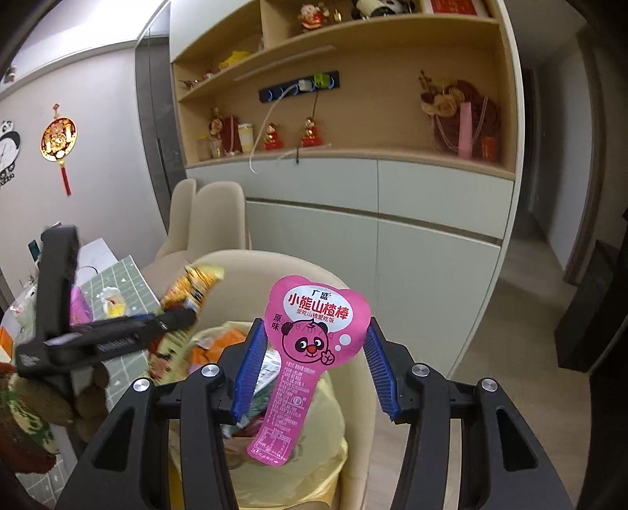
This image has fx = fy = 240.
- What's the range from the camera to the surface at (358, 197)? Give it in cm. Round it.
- The surface at (358, 197) sits about 78 cm away.
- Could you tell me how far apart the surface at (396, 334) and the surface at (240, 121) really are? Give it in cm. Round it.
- Straight line: 146 cm.
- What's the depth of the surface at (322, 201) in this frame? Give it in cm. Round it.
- Somewhere near 86 cm.
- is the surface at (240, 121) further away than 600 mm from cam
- yes
